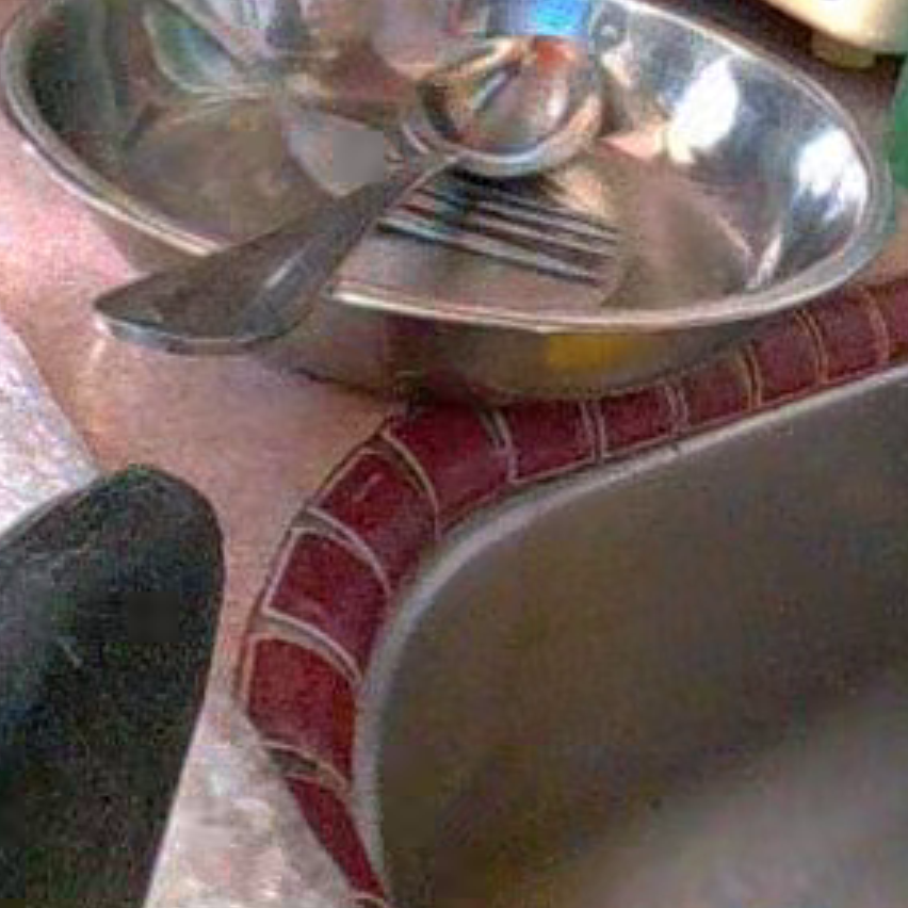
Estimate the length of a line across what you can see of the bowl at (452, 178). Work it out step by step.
Real size ≈ 14.4 cm
Opposite edges: (4, 109), (879, 244)
Size in pixels = √((879 - 4)² + (244 - 109)²) = 885 px
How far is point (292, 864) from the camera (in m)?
0.12
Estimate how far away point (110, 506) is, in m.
0.09
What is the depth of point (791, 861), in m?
0.32
